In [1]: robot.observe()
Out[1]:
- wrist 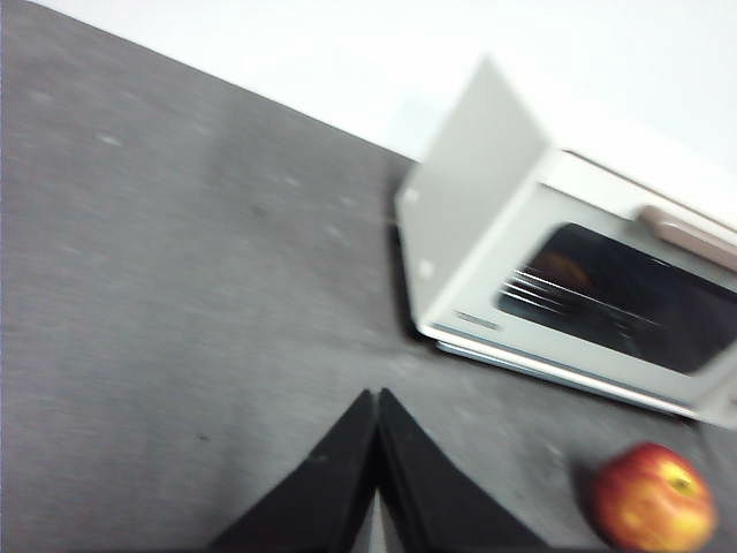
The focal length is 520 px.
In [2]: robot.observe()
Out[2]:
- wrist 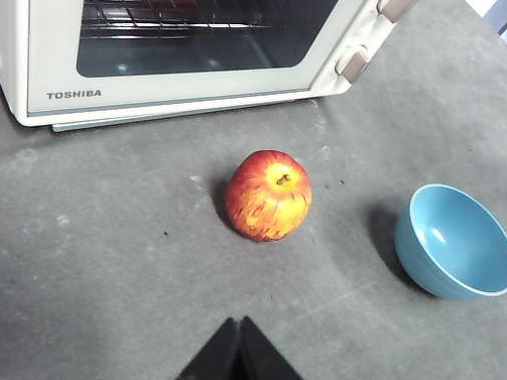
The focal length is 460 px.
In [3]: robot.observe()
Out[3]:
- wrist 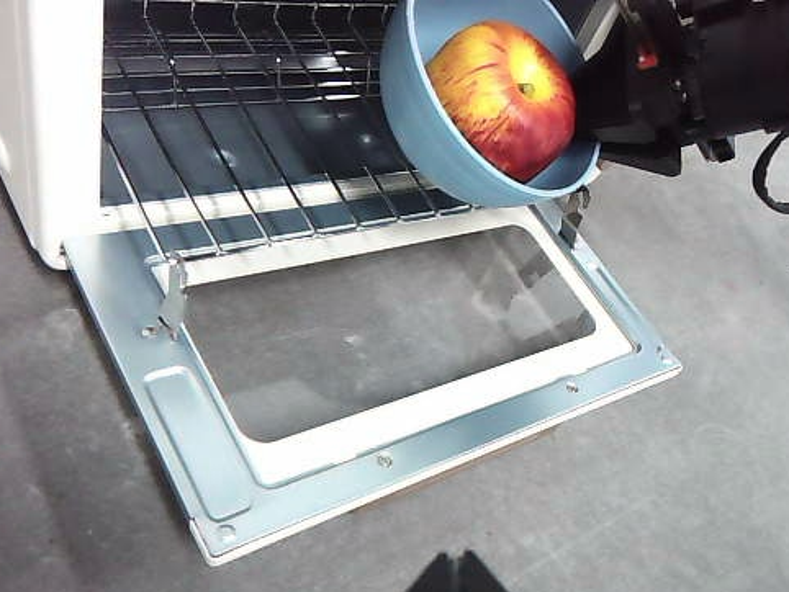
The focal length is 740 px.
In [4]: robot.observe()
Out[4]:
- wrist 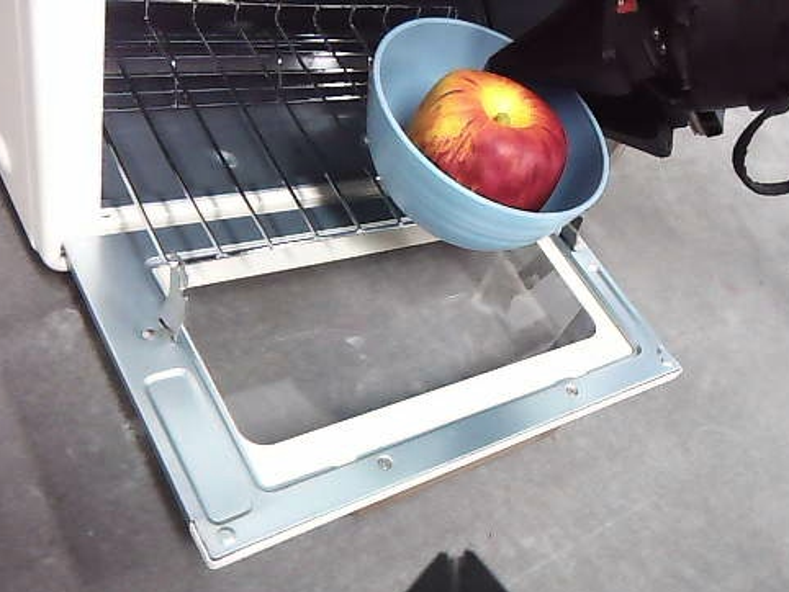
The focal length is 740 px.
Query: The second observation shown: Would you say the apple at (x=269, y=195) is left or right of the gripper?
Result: Right.
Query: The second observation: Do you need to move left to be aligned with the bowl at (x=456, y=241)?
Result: No.
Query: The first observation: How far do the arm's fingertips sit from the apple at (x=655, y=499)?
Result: 0.313 m.
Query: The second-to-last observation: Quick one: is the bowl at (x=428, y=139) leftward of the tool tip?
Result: Yes.
